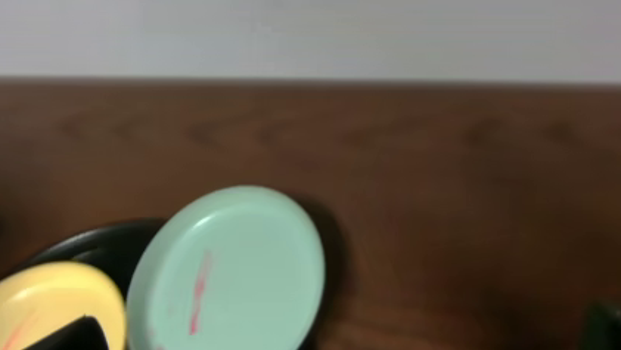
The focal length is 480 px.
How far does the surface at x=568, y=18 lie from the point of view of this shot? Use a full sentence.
From the look of it, the surface at x=568, y=18 is 0.498 m from the camera.
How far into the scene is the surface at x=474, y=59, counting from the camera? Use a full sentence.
The depth of the surface at x=474, y=59 is 0.562 m.
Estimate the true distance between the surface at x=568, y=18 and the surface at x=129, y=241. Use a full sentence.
A string stretched from the surface at x=568, y=18 to the surface at x=129, y=241 would measure 0.517 m.
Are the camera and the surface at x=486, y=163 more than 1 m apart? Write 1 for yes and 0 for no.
0
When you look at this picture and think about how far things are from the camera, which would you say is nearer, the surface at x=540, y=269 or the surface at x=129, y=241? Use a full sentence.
Of the surface at x=540, y=269 and the surface at x=129, y=241, nearest the camera position is the surface at x=540, y=269.
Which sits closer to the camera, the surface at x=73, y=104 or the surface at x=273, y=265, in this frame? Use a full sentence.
When the surface at x=73, y=104 and the surface at x=273, y=265 are compared by distance to the camera, the closer is the surface at x=273, y=265.
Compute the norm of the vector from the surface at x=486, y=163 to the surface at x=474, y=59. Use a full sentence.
Taking depth into account, the surface at x=486, y=163 and the surface at x=474, y=59 are 0.138 m apart.
